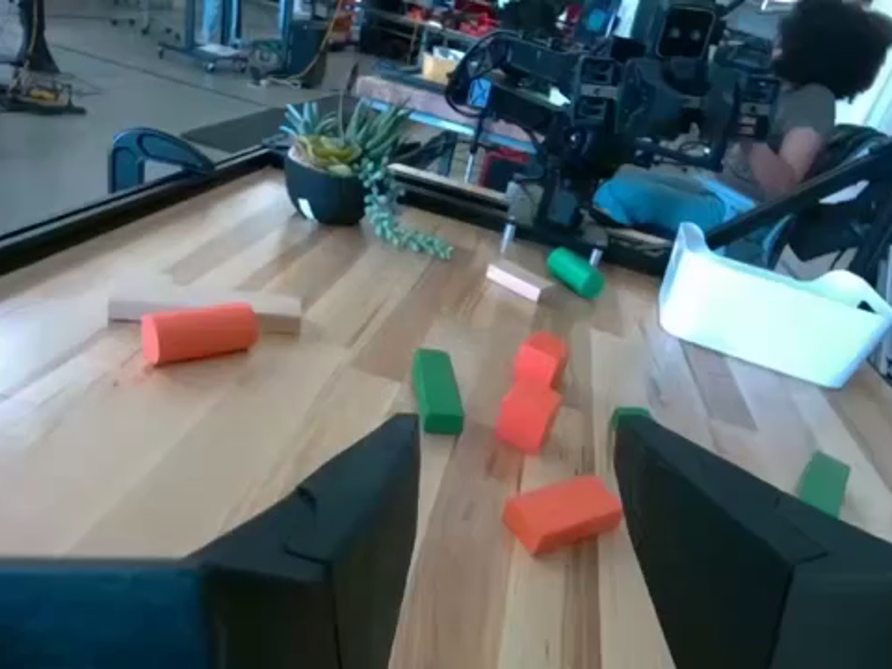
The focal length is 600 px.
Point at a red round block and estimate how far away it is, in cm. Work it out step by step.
Pixel: (530, 402)
Edge pixels: (514, 447), (538, 385)
Size in pixels = sqrt((538 - 514)^2 + (447 - 385)^2) = 66 px
Physical size: about 4.1 cm
Depth = focal length * physical size / size in pixels = 600 * 4.1 / 66 = 37.3 cm
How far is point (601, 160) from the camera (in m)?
0.658
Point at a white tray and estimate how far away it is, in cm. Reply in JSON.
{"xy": [790, 324], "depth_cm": 54.5}
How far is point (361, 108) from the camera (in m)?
0.632
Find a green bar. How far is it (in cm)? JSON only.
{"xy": [435, 383], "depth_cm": 38.8}
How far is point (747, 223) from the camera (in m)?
0.704
